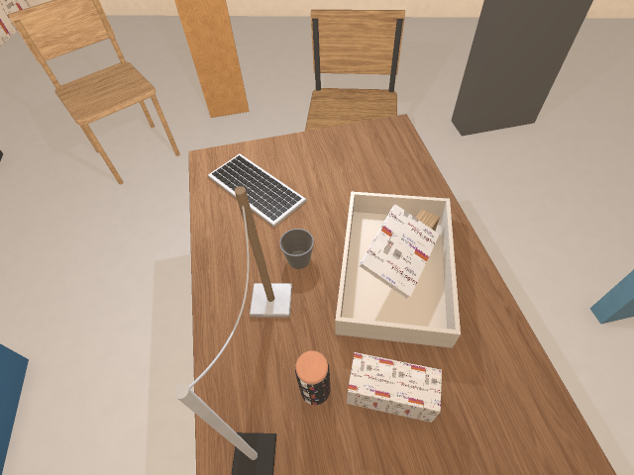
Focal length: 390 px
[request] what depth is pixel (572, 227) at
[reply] Around 203 cm.
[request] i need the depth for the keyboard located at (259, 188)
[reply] Somewhere near 117 cm.
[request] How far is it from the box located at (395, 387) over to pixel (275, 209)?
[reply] roughly 59 cm
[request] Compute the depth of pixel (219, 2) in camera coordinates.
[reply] 217 cm or so.
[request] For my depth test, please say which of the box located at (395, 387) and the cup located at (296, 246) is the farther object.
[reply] Farther: the cup
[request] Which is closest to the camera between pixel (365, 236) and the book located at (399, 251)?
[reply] It's the book located at (399, 251).
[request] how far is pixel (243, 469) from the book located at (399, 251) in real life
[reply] I'd say 55 cm.
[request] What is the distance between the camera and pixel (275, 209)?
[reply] Its depth is about 112 cm.
